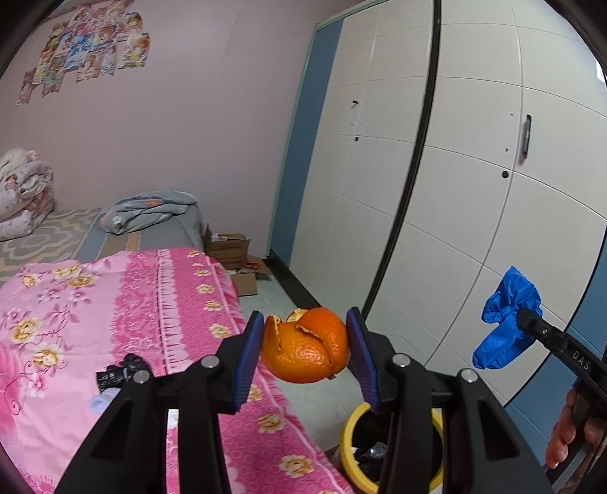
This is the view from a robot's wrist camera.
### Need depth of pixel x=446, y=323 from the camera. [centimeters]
From the viewpoint of this photo, pixel x=446, y=323 is 69.3 cm away.

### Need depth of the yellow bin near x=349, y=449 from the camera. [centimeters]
From the viewpoint of this photo, the yellow bin near x=349, y=449 is 30.9 cm away.

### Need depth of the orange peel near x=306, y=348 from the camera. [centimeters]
From the viewpoint of this photo, the orange peel near x=306, y=348 is 10.3 cm away.

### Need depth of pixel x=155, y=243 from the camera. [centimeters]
From the viewpoint of this photo, pixel x=155, y=243 is 90.0 cm away.

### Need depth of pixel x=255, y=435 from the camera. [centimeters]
From the viewpoint of this photo, pixel x=255, y=435 is 28.4 cm away.

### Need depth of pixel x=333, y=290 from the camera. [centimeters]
From the viewpoint of this photo, pixel x=333, y=290 is 126.4 cm away.

